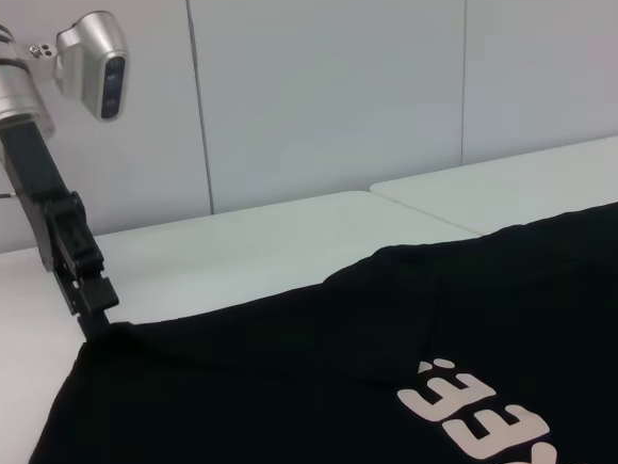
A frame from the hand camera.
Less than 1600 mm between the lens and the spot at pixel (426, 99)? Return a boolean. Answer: true
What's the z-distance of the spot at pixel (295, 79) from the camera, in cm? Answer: 81.3 cm
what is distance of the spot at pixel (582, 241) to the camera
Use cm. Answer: 62.6 cm
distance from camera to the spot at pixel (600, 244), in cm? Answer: 61.5 cm
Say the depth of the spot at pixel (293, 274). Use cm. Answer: 59.5 cm
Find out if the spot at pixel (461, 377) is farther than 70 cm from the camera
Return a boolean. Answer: false
